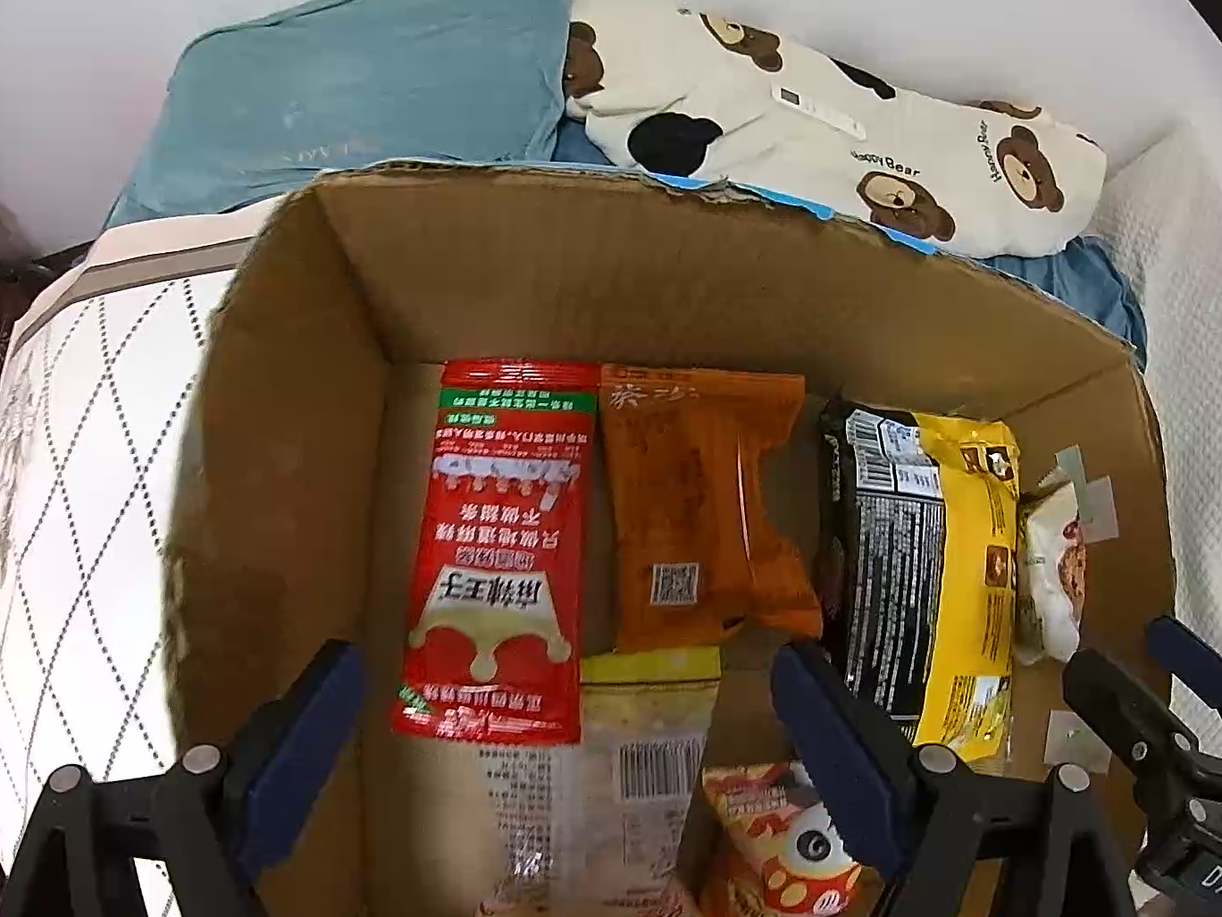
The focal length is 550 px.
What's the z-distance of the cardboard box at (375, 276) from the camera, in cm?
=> 14.7 cm
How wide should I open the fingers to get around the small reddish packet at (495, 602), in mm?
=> 53 mm
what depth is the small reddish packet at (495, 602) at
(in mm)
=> 167 mm
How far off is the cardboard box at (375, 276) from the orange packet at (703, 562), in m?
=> 0.137 m
